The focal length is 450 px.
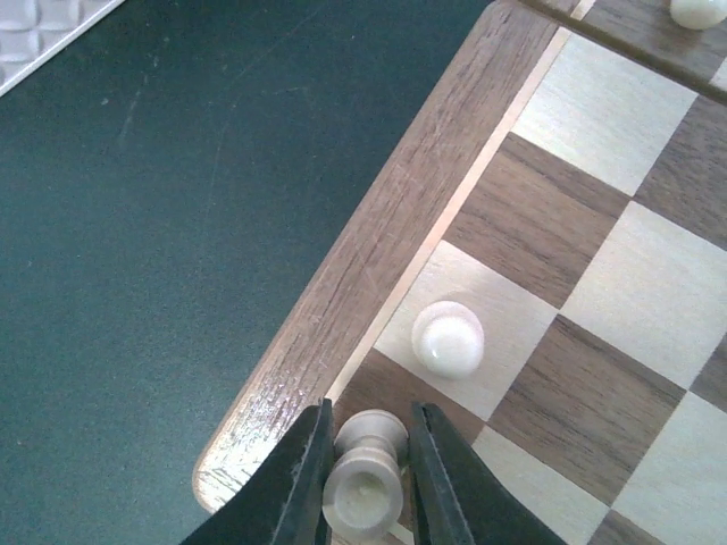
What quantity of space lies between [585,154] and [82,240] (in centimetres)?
15.1

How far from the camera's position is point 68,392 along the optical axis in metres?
0.142

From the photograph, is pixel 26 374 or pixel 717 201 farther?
pixel 26 374

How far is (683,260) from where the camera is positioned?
95mm

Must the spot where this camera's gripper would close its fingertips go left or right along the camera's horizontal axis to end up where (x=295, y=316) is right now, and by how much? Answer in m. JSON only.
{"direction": "left", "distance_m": 0.018}

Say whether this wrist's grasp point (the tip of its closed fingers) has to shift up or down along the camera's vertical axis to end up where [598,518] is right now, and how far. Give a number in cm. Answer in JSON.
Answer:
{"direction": "down", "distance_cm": 1.9}

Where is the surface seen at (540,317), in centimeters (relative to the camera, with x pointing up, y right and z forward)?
(-1.0, 4.0, 9.9)

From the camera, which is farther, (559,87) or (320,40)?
(320,40)

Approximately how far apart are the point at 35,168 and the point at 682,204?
19.1 cm

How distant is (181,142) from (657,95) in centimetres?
13.2

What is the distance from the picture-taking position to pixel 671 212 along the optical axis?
0.315 ft

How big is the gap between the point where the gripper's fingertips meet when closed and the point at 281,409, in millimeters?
24

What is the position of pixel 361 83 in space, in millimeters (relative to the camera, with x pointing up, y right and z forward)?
(58, 1, 136)

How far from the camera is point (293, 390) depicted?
10.6 cm

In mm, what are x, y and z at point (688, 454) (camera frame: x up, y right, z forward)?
(-38, 69, 92)

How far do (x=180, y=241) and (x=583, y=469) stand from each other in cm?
12.6

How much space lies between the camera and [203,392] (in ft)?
0.445

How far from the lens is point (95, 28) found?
0.500 feet

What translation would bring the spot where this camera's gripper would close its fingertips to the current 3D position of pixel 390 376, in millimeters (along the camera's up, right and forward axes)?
(10, 4, 7)

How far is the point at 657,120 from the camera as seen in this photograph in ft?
0.321

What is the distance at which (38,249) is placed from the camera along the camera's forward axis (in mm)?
149

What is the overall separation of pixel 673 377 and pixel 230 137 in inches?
5.31

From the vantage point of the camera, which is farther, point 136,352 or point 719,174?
point 136,352

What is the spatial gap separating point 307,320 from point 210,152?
0.070m

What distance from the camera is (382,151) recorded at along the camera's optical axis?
133mm
